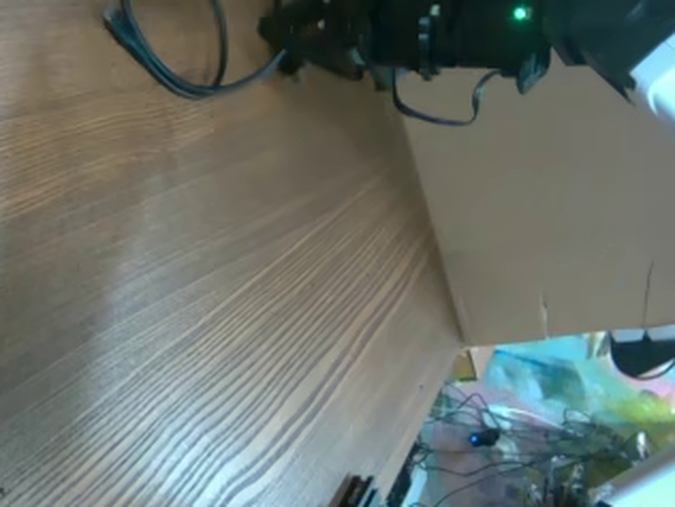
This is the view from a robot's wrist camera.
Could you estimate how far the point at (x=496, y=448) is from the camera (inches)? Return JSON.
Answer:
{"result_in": 106.0}
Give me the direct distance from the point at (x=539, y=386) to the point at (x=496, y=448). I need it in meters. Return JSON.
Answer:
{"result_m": 0.289}
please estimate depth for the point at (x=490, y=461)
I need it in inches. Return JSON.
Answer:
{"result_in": 106.5}
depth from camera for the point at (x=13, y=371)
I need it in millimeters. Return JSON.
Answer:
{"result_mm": 342}
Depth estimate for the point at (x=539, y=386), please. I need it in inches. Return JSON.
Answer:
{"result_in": 103.1}
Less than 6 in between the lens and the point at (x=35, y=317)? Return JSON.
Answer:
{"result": false}
